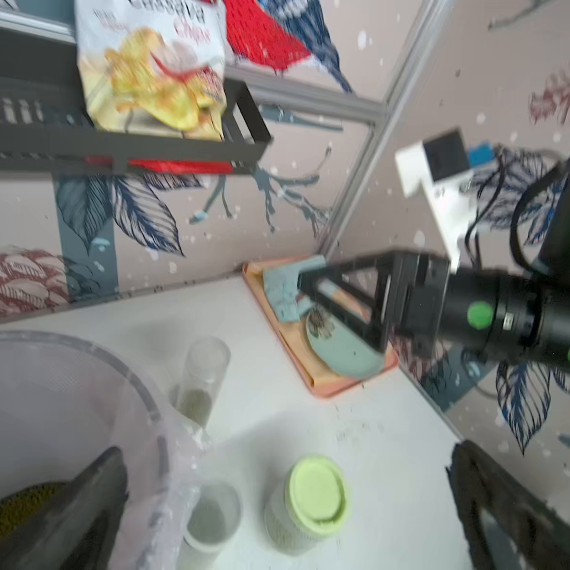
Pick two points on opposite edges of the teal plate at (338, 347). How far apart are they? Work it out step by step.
Actual size: about 18.4 cm
Edges: (305, 322), (375, 374)
Size in the image = sqrt((375 - 305)^2 + (374 - 322)^2) = 87 px
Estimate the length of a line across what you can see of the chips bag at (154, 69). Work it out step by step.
Actual size: about 16.2 cm
Edges: (79, 69), (223, 69)
Size in the image = 223 - 79 = 144 px
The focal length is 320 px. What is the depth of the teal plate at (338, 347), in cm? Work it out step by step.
Distance from the camera = focal length * actual size / size in the image = 320 * 18.4 / 87 = 67.7 cm
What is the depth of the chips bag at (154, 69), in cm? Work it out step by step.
Distance from the camera = focal length * actual size / size in the image = 320 * 16.2 / 144 = 36.0 cm
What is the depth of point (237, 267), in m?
0.849
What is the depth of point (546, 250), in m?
0.200
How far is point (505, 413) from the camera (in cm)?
67.1
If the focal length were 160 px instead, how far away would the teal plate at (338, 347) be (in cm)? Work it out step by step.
Distance from the camera = focal length * actual size / size in the image = 160 * 18.4 / 87 = 33.8 cm
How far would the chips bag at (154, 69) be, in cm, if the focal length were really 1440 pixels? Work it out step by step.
Distance from the camera = focal length * actual size / size in the image = 1440 * 16.2 / 144 = 162.0 cm
